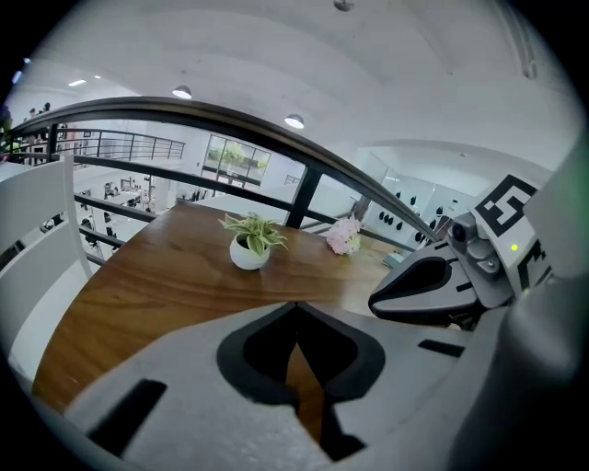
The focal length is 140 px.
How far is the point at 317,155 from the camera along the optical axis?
0.425m

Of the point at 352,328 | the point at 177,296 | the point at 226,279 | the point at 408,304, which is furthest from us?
the point at 226,279

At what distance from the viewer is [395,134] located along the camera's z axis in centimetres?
166.6

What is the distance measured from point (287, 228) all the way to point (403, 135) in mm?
2512

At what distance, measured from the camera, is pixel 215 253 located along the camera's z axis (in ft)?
0.698

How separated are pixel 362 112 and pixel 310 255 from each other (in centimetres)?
369.8

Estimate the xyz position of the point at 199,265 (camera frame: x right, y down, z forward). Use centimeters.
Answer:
(-13.6, 4.6, 17.5)

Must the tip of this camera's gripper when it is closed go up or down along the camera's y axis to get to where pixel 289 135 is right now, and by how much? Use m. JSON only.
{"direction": "up", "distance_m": 0.357}

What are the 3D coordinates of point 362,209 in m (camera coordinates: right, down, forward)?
(1.221, -0.438, 2.324)

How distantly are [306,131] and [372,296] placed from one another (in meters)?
4.699

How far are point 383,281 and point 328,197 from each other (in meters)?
2.253

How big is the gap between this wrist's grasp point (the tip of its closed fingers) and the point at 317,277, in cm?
16.1

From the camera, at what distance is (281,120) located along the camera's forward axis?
339.4cm

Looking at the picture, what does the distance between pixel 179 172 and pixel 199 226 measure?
0.878 ft

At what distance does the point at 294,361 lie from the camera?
113mm

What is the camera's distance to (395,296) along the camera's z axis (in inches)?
4.51

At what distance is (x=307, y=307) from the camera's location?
98mm

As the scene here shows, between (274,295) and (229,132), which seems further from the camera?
(229,132)

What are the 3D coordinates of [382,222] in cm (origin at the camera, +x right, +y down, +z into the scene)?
(248.4, -32.4, 351.7)

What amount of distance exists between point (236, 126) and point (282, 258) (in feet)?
1.279

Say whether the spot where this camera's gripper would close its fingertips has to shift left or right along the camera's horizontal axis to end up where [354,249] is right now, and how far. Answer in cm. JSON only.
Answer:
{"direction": "right", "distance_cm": 19.0}

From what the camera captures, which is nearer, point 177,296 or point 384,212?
point 177,296

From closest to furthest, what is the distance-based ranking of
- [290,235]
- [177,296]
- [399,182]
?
[177,296] < [290,235] < [399,182]

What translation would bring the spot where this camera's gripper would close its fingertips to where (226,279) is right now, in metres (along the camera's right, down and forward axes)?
(-0.101, 0.010, 0.067)

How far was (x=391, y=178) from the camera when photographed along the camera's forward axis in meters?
3.535

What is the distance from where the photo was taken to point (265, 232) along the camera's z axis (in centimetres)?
20.6

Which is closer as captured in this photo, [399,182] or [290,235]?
[290,235]
